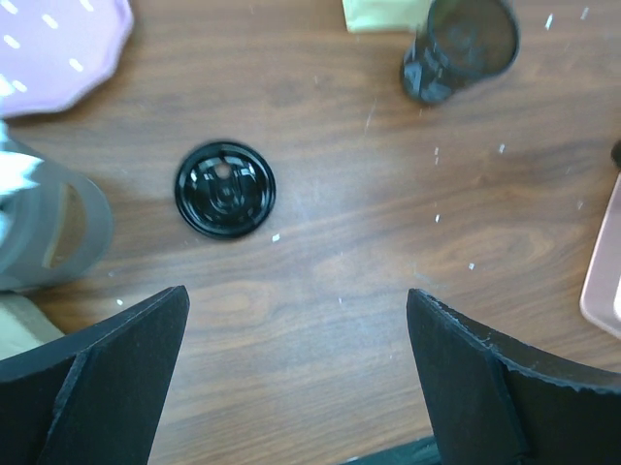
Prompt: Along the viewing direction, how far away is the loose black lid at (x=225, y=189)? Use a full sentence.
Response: The camera is separated from the loose black lid at (x=225, y=189) by 35.2 cm.

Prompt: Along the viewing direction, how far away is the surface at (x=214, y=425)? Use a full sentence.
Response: The camera is separated from the surface at (x=214, y=425) by 34.4 cm.

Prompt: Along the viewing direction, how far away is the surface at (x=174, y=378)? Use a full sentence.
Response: The camera is separated from the surface at (x=174, y=378) by 33.9 cm.

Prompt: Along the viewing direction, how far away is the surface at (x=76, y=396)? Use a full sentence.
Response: The camera is separated from the surface at (x=76, y=396) by 7.9 cm.

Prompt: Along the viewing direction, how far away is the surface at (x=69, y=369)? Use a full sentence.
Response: The camera is separated from the surface at (x=69, y=369) by 7.7 cm.

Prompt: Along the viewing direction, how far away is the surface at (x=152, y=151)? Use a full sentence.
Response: The camera is separated from the surface at (x=152, y=151) by 35.0 cm.

